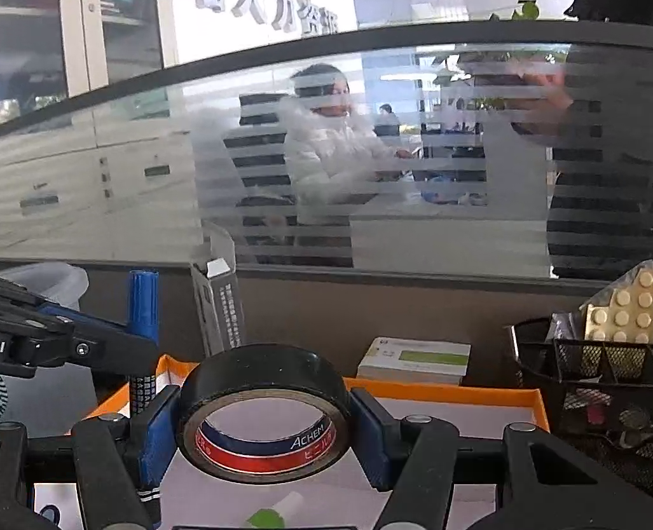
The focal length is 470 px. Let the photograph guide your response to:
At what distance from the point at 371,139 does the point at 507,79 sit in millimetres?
130

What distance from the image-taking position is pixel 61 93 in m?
0.966

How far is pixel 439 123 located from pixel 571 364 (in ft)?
0.728

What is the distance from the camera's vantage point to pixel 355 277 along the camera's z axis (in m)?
0.441

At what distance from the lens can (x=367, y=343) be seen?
1.491ft

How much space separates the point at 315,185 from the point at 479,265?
16.4cm

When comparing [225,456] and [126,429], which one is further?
[225,456]

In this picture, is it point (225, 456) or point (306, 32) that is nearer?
point (225, 456)

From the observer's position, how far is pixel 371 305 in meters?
0.442

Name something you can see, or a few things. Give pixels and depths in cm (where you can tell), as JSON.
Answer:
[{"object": "black mesh organizer", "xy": [630, 390]}, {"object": "orange-rimmed box", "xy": [528, 393], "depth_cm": 27.5}]

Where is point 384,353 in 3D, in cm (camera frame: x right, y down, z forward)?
(5.3, 7.8, 41.8)

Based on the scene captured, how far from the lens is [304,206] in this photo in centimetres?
44.7

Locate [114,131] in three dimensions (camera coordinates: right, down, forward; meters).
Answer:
(-0.241, -0.158, 0.497)

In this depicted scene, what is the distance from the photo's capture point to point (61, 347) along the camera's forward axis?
0.148 metres

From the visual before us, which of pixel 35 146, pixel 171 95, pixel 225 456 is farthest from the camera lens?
pixel 35 146

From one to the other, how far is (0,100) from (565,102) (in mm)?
1027

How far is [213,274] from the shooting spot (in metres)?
0.414

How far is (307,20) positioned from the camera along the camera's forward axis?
11.112 feet
